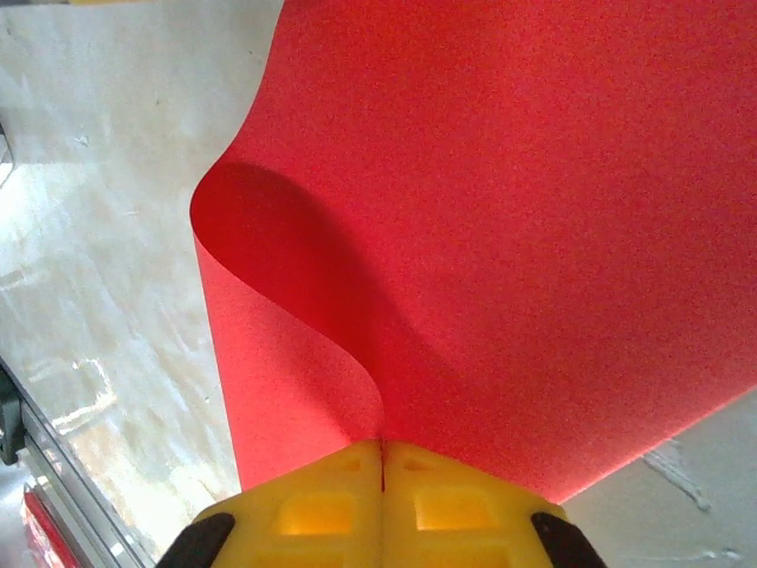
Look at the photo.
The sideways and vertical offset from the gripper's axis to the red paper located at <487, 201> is 1.7 centimetres right and 5.2 centimetres up.
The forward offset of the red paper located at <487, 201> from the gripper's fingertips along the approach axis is 0.5 centimetres.
